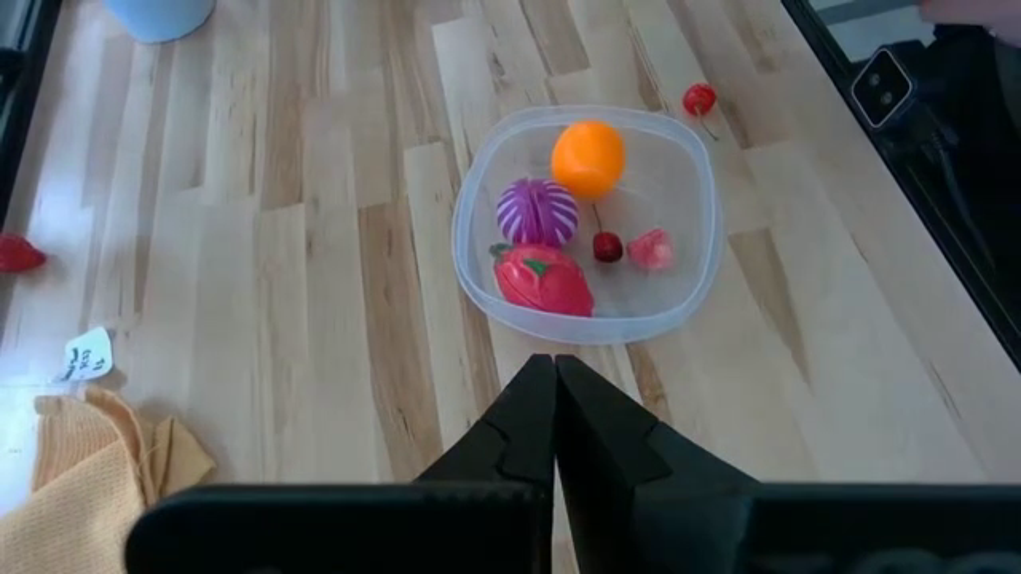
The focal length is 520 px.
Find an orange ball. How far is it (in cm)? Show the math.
Position in the image: (587, 157)
Edge pixels: (587, 121), (587, 201)
Span in pixels = 201 - 121 = 80 px
Actual span ≈ 5.6 cm
Depth = focal length × actual span / span in pixels = 520 × 5.6 / 80 = 36.4 cm
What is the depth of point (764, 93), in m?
0.419
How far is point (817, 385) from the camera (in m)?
0.324
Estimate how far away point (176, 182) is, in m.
0.449
